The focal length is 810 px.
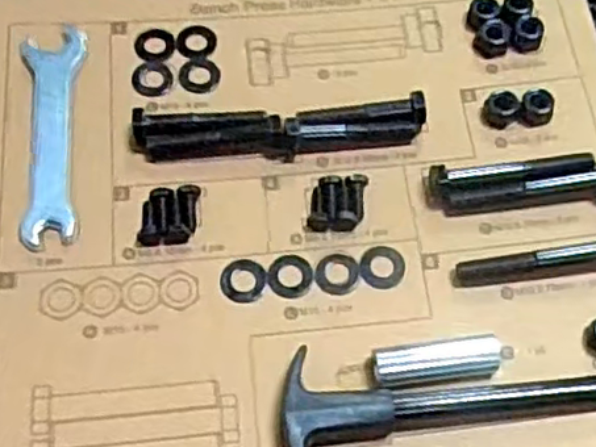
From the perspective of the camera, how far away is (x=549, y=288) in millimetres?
345

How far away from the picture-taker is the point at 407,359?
0.321 m

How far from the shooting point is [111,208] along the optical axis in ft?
1.205

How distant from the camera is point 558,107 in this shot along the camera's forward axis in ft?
1.270

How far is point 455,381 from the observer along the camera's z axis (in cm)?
32.1

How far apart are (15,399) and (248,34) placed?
0.675 ft

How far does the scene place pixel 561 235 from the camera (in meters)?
0.357

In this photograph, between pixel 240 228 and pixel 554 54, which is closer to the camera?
pixel 240 228

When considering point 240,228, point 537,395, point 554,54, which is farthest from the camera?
point 554,54

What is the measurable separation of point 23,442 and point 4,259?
3.14 inches

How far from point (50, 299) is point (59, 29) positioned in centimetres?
14.1

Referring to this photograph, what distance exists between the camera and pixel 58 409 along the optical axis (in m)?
0.323

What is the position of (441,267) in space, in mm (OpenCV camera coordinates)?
(63, 19, 352)

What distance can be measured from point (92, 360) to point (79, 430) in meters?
0.028

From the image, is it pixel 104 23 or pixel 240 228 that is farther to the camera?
pixel 104 23

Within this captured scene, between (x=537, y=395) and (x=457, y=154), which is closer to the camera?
(x=537, y=395)

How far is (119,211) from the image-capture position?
366 millimetres

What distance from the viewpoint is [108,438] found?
0.318 m

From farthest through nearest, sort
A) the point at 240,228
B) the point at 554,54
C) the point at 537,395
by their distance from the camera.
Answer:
1. the point at 554,54
2. the point at 240,228
3. the point at 537,395

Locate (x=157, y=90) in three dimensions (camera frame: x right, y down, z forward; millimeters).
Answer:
(-67, -64, 398)

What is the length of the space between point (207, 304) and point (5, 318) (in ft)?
0.267

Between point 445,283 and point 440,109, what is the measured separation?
3.60 inches

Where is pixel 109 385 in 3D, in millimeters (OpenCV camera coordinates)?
(-75, 65, 328)
